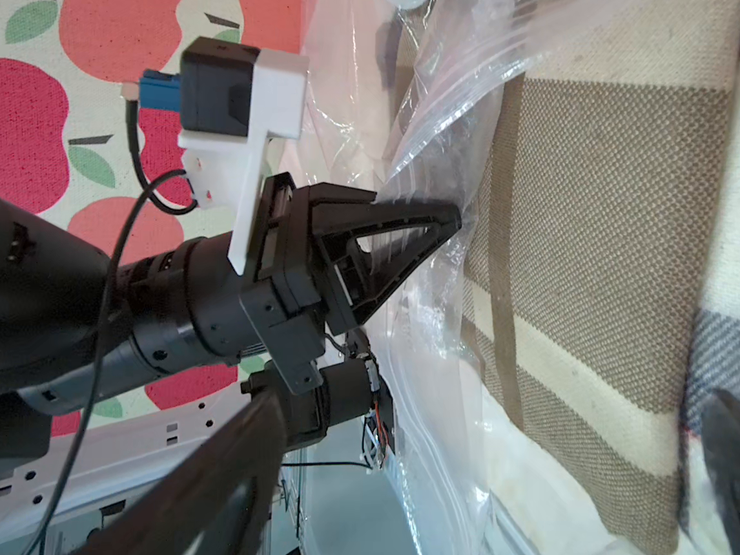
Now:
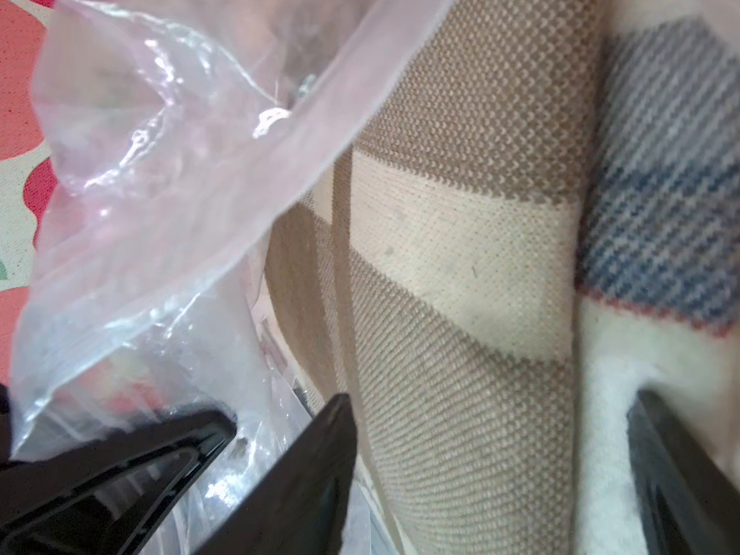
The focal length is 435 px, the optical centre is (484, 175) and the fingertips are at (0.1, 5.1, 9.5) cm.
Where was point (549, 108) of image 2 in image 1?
out of view
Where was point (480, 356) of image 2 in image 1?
[665, 97]
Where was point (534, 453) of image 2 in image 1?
[697, 161]
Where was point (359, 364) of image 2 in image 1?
[518, 173]
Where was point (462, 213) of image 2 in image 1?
out of view
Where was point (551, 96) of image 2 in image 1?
out of view
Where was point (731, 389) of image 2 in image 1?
out of view
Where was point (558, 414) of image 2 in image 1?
[718, 132]
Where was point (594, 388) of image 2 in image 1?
out of view
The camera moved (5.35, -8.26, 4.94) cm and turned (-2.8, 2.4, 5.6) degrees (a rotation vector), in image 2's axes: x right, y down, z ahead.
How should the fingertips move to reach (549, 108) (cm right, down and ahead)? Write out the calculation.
In image 1: out of view, so can't triangulate
Depth by eye ≈ 8.7 cm
Right of the camera = (x - centre x) · depth / focal length = (549 - 484) · 8.7 / 435 = 1.3 cm
Down from the camera = (y - centre y) · depth / focal length = (108 - 175) · 8.7 / 435 = -1.3 cm
Offset = (right, down, depth) - fingertips = (1.3, -1.3, 8.7) - (0.1, 5.1, 9.5) = (1.2, -6.4, -0.8) cm
Is that point where the fingertips would close? no
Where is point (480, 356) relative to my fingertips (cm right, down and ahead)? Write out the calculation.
In image 1: (665, 97)
Lens distortion: small
Corrected for the turn = (665, 97) rotated by (2.8, -2.4, -5.6) degrees = (636, 60)
Shift in y = 60 - 356 = -296 px
Pixels from centre = 60 - 175 = -115 px
Depth = (focal length · move down - pixels from centre · move ahead) / shift = (435 · (-8.26) - (-115) · 4.94) / (-296) = (-3593.1 - (-568.1)) / (-296) = -3025 / (-296) = 10.2 cm
Right of the camera ≈ -0.1 cm
Down from the camera ≈ 4.0 cm
Offset = (right, down, depth) - fingertips = (-0.1, 4.0, 10.2) - (0.1, 5.1, 9.5) = (-0.2, -1.1, 0.7) cm
Is that point where the fingertips would close? maybe
